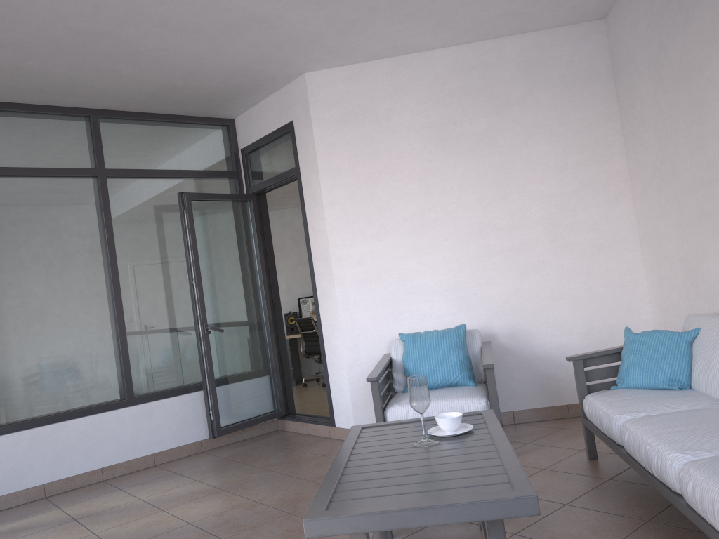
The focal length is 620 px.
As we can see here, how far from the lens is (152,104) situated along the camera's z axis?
5112mm

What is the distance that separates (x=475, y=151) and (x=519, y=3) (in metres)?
1.06

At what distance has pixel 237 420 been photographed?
5.22m

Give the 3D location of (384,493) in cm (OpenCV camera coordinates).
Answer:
(8, 74, 206)

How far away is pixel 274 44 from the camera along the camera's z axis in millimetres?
4267

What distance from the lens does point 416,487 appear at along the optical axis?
2.08m

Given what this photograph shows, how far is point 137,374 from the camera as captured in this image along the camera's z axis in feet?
16.4

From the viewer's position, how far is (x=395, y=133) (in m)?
4.79

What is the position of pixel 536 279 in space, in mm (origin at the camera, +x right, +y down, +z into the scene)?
(1320, 76, 4656)

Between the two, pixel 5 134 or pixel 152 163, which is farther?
pixel 152 163

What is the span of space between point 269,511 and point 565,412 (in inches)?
92.1

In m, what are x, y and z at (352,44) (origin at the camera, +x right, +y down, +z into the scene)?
(-0.05, -1.61, 4.45)

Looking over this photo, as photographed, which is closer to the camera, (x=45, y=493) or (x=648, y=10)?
(x=648, y=10)

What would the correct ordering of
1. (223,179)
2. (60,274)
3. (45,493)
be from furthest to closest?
(223,179) > (60,274) > (45,493)

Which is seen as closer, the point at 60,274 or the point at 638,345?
the point at 638,345

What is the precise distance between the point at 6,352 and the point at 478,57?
4084 millimetres

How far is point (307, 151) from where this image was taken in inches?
195

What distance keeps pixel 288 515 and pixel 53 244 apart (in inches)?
111

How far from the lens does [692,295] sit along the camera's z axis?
12.5ft

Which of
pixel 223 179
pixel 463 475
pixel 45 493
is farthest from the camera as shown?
pixel 223 179

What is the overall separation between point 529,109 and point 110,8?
9.66 feet

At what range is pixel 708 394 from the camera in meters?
3.02

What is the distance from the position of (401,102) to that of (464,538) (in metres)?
3.22
